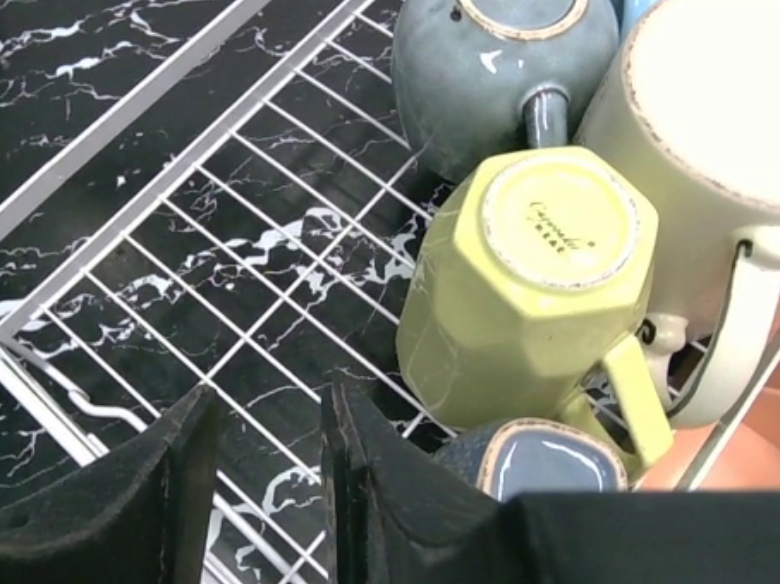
* **the rack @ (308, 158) distance from fingertips:** 276 millimetres
* **the mug @ (720, 109) horizontal offset from tool tip:** 143 millimetres right
